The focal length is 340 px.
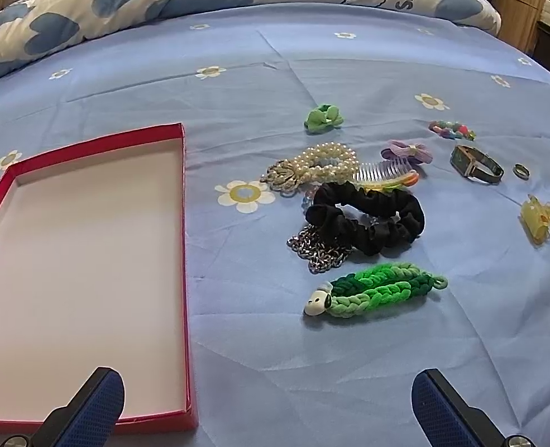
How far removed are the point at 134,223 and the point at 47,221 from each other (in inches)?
3.74

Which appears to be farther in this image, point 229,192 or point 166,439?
point 229,192

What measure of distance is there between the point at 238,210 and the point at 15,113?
49.8cm

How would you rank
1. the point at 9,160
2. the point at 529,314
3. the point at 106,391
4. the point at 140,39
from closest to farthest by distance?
the point at 106,391 < the point at 529,314 < the point at 9,160 < the point at 140,39

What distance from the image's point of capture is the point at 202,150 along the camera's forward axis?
1.117ft

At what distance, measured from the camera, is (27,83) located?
0.555 metres

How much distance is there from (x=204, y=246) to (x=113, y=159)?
0.171m

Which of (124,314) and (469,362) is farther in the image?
(124,314)

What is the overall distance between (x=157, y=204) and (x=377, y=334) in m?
0.202

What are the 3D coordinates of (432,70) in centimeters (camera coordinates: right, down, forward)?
(28.7, -29.2, 54.8)

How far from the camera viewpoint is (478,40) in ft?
2.664

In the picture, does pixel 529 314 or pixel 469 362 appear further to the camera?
pixel 529 314

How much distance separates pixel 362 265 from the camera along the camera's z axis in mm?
234

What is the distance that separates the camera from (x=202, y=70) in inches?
19.46

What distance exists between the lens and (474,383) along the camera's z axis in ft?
0.535

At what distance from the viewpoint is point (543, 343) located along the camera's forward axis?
0.586 ft

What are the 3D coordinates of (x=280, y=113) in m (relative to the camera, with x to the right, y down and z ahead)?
(0.006, -0.130, 0.393)

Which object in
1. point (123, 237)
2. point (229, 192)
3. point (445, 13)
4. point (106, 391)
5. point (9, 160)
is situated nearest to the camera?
point (106, 391)

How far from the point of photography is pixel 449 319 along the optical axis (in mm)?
198

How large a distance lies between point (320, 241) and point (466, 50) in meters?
0.799

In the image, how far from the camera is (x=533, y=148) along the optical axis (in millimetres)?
386

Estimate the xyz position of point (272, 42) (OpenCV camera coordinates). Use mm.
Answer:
(-4, -342, 587)

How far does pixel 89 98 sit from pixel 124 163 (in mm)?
227
